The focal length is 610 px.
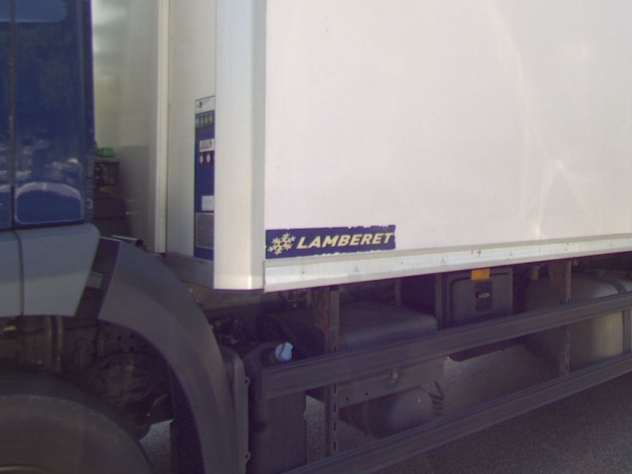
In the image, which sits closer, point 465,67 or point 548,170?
point 465,67

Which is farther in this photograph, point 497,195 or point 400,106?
point 497,195

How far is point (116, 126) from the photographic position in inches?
74.8

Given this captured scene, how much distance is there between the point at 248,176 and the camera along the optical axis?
212cm

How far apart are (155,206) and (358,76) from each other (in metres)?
1.06

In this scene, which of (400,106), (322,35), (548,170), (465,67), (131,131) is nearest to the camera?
(131,131)

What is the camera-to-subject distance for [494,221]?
8.94ft

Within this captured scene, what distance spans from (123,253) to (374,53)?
1.28 metres

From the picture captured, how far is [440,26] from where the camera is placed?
247 centimetres

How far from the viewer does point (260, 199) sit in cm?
208

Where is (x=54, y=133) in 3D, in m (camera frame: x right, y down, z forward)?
(-0.73, -0.28, 1.79)

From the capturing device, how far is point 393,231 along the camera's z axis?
240 cm

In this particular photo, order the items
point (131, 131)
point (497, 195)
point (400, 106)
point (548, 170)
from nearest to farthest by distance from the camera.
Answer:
point (131, 131), point (400, 106), point (497, 195), point (548, 170)

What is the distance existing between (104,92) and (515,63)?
73.7 inches

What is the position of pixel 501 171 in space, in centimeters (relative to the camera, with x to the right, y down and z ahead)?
(87, -29, 278)

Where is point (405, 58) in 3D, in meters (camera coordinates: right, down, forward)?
(0.36, -0.69, 2.41)

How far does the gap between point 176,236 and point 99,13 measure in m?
0.95

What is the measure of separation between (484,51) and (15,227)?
1.96 metres

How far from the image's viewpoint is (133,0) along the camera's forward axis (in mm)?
1929

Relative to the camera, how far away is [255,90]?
209 centimetres

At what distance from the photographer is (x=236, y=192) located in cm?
217

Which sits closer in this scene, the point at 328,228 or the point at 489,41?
the point at 328,228

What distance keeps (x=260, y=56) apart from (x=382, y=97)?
1.77ft
